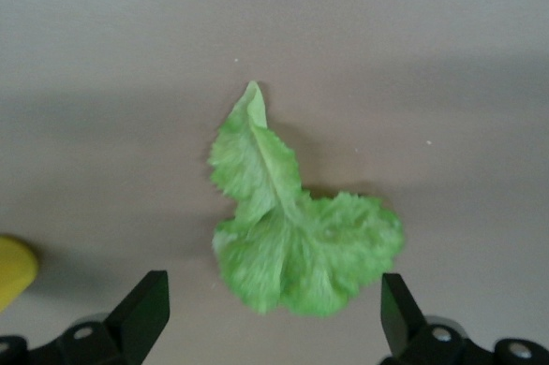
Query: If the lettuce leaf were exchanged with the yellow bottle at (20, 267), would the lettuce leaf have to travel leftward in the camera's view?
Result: yes
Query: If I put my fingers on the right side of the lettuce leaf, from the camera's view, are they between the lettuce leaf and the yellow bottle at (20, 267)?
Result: no
